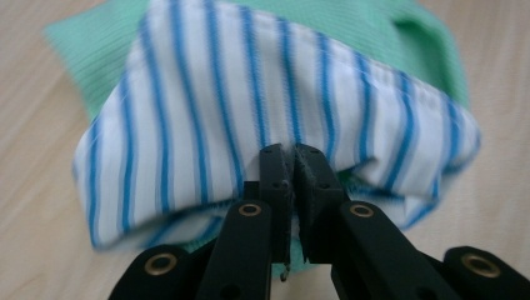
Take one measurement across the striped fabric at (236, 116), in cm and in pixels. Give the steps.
Real size: about 12.4 cm
Edges: (89, 127), (450, 101)
Apparent size = sqrt((450 - 89)^2 + (127 - 101)^2) = 362 px
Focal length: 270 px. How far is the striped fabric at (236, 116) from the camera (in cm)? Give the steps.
Distance = focal length * real size / apparent size = 270 * 12.4 / 362 = 9.2 cm
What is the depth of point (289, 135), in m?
0.093
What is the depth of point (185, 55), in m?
0.086
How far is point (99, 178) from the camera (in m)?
0.095
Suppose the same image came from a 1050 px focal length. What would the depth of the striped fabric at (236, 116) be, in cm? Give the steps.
Distance = focal length * real size / apparent size = 1050 * 12.4 / 362 = 36.0 cm
